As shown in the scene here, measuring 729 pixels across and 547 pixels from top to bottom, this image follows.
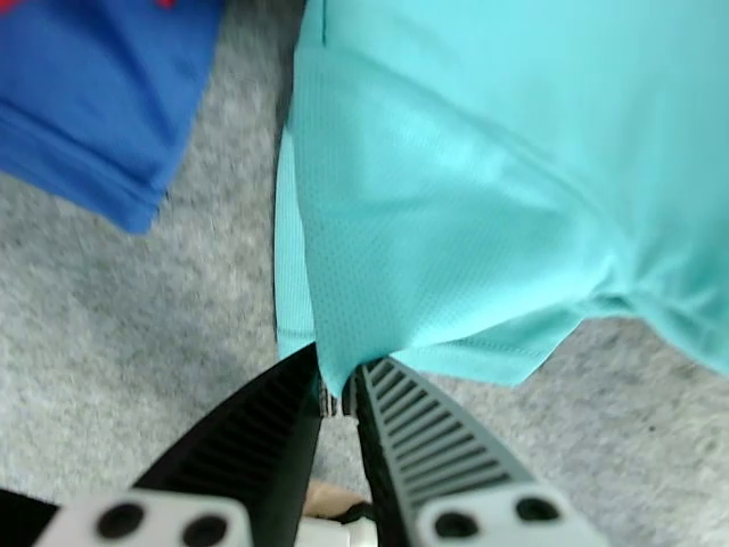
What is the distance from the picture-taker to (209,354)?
0.225 meters

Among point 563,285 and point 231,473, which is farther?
point 563,285

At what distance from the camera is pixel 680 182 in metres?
0.169

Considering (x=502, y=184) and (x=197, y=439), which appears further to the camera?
(x=502, y=184)

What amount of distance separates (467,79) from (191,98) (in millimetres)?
85

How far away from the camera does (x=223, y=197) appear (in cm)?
18.4

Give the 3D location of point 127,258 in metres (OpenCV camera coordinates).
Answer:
(-0.088, -0.004, 0.199)

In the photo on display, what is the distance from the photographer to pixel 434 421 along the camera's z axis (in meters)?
0.098

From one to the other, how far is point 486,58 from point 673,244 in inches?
3.60

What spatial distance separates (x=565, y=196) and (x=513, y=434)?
0.121 metres

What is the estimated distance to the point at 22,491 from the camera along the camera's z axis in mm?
285

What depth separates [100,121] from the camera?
0.551 feet

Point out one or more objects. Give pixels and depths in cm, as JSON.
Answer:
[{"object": "blue shirt", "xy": [104, 90], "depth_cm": 16.3}]

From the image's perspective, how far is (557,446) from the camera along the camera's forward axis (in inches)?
9.54

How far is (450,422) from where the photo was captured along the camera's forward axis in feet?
0.320

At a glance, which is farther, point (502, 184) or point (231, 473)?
point (502, 184)

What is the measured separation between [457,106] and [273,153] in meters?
0.062

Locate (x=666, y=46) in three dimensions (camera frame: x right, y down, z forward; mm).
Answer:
(90, -64, 150)
